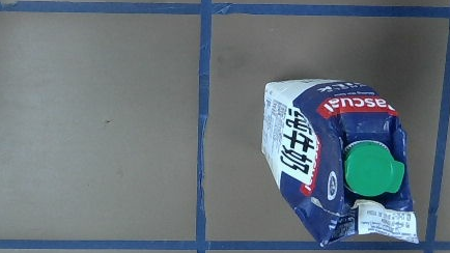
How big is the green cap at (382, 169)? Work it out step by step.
Physical size ~ 3.5 cm
Opposite edges: (344, 169), (403, 169)
Size in pixels = 403 - 344 = 59 px
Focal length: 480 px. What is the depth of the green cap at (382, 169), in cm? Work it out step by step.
Depth = focal length * physical size / size in pixels = 480 * 3.5 / 59 = 28.5 cm
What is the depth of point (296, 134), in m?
0.354
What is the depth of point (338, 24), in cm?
45.6
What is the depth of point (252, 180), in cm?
48.3
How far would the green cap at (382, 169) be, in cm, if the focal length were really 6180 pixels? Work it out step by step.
Depth = focal length * physical size / size in pixels = 6180 * 3.5 / 59 = 366.6 cm
